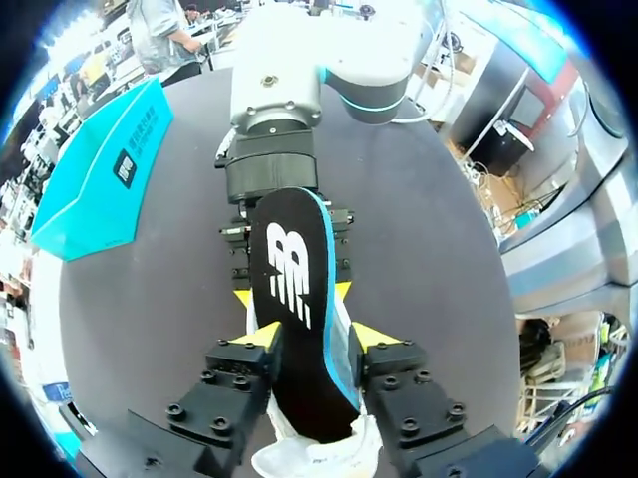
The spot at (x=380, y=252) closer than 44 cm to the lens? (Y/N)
Y
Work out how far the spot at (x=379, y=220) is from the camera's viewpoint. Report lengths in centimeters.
around 29.6 cm
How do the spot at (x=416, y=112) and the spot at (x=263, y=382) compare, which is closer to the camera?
the spot at (x=263, y=382)
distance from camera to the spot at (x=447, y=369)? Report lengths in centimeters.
around 21.7 cm
